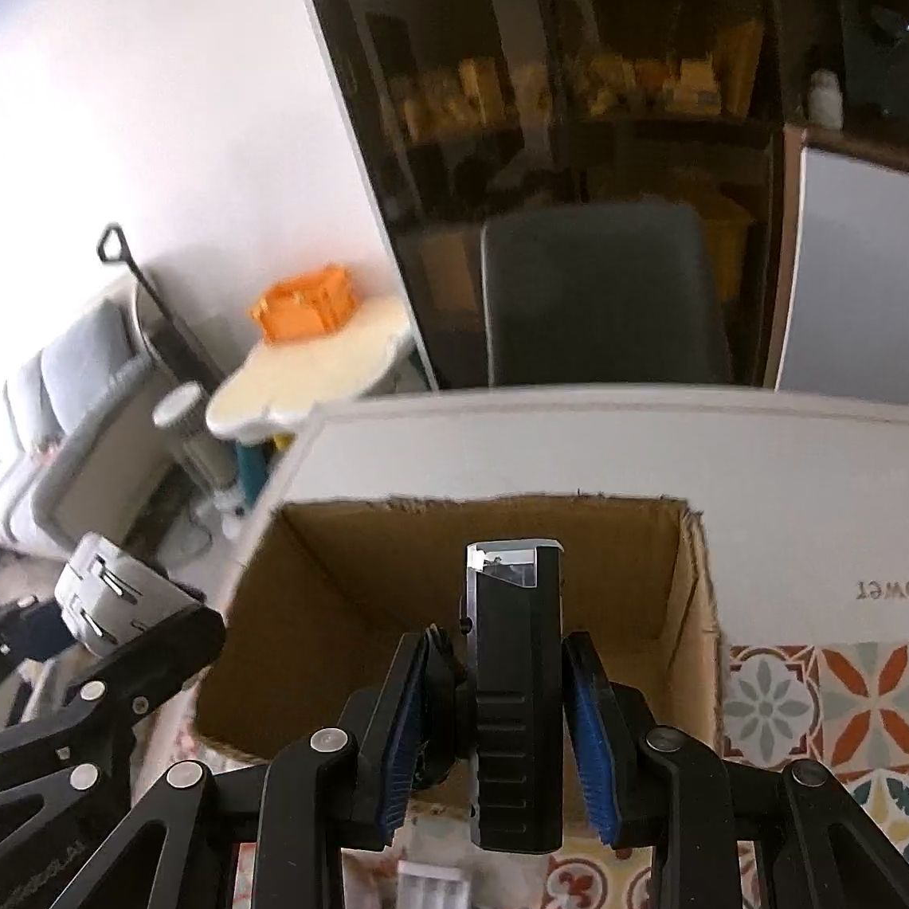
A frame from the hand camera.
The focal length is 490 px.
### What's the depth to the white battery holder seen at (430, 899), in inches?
9.5 inches

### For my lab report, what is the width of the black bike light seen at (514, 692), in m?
0.018 meters

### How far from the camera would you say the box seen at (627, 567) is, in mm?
256 millimeters

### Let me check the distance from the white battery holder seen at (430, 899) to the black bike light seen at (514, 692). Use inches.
10.0 inches

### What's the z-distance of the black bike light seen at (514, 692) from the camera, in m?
0.093 meters

